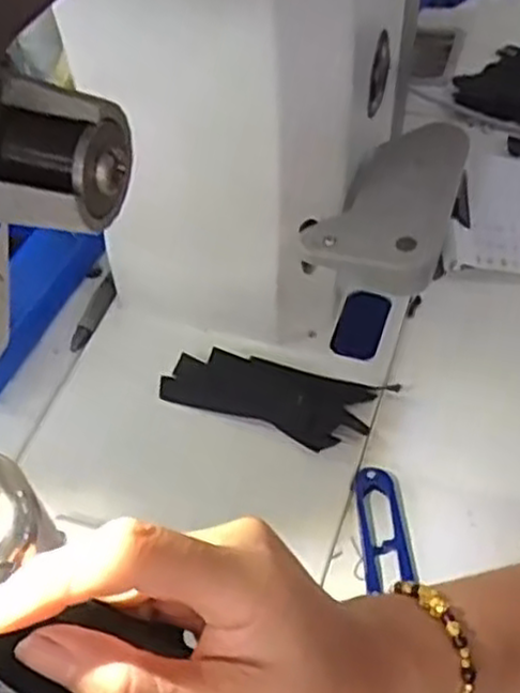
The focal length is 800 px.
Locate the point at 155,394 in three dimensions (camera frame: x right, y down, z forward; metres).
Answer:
(-0.060, 0.028, 0.458)

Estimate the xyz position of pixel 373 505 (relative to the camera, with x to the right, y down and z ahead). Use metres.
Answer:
(0.060, 0.083, 0.411)

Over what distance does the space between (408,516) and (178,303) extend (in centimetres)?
18.5

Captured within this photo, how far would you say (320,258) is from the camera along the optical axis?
402 mm

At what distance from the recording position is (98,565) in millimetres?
197

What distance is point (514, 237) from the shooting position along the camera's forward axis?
0.50 m

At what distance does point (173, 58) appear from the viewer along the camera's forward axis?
361mm

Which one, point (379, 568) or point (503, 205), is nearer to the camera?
point (379, 568)

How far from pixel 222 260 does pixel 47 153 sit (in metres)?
0.34

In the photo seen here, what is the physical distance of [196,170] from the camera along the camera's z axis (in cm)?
40.8

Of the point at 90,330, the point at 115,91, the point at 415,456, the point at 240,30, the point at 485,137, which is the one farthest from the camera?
the point at 485,137

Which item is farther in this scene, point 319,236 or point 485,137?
point 485,137

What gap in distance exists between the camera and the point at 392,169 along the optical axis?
0.42 metres

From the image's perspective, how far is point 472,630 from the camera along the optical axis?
0.27 meters

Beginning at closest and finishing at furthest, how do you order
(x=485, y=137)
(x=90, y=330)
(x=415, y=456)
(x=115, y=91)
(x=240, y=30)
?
1. (x=240, y=30)
2. (x=115, y=91)
3. (x=415, y=456)
4. (x=90, y=330)
5. (x=485, y=137)

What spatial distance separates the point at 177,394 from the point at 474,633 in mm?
233

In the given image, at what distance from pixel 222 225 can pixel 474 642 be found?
0.25 metres

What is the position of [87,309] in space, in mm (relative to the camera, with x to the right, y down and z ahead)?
(-107, -22, 499)

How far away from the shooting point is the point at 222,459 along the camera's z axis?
430 mm

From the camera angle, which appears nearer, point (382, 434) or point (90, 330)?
point (382, 434)

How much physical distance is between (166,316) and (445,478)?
0.19m

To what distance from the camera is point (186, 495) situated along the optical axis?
1.384 ft

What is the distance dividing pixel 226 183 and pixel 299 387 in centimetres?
12.1
